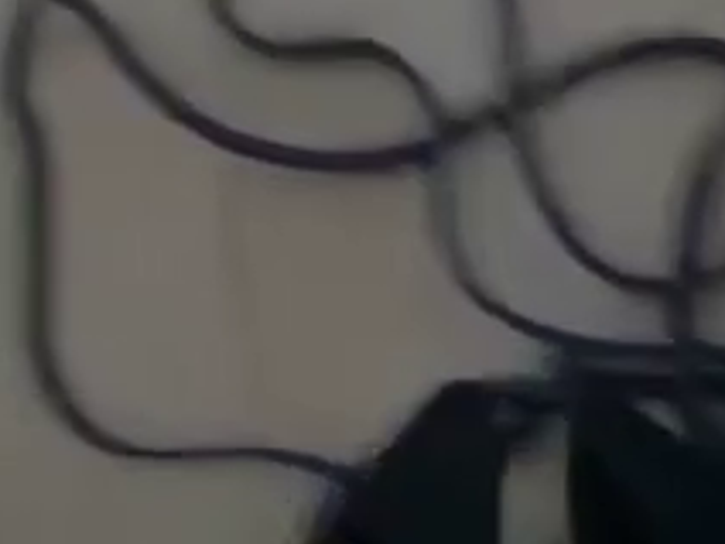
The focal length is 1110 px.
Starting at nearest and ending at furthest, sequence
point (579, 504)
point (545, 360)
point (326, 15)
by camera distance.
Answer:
point (579, 504) < point (545, 360) < point (326, 15)

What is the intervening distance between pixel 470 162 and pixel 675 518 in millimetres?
77

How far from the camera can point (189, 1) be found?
16.7 cm

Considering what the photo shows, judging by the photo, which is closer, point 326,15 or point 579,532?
point 579,532

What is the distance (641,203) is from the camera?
0.443ft

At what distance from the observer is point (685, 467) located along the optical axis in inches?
3.27

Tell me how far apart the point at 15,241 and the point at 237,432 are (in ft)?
0.16

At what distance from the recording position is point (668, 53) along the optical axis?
13.7cm

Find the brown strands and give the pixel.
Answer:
[675, 384]

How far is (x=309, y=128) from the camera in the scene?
15.5 centimetres

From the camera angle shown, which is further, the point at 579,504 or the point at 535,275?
the point at 535,275

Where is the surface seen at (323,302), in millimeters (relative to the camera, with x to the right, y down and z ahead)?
(-5, 4, 150)

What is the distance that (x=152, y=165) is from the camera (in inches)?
6.47

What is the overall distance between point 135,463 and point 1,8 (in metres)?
0.08

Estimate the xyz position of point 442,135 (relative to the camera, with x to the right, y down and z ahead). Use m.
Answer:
(0.011, -0.018, 0.147)

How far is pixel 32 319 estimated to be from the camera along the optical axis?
16.8cm

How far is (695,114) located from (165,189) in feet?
0.25

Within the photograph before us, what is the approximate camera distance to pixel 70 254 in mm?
168
